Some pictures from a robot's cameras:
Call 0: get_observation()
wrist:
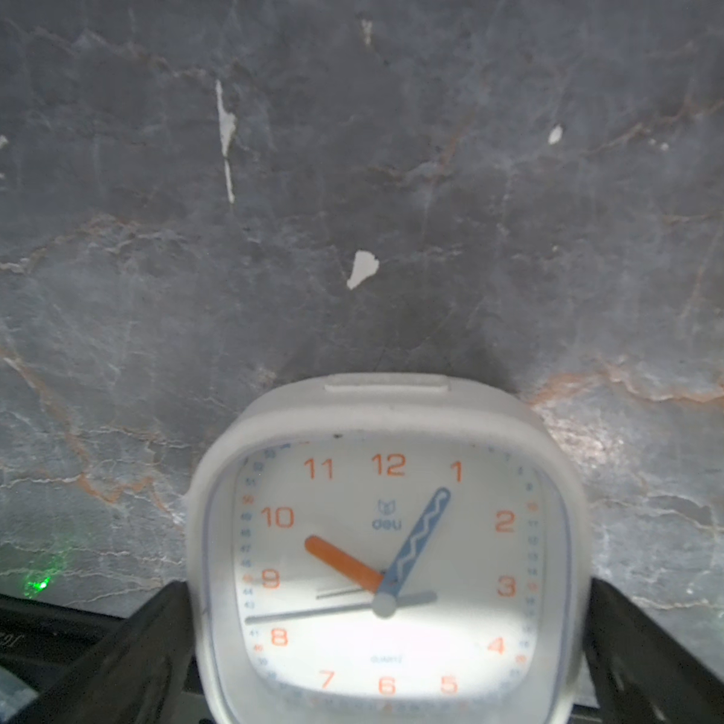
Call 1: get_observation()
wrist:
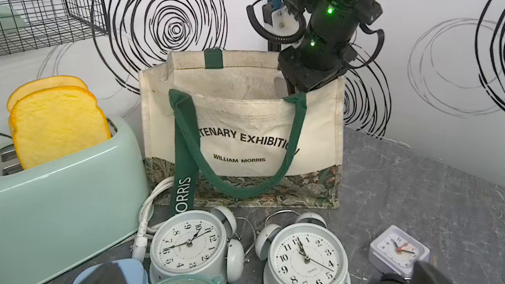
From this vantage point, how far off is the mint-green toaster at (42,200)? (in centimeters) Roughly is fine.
39
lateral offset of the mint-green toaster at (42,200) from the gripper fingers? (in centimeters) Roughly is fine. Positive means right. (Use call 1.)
-28
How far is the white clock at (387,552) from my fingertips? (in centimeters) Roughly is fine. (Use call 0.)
1
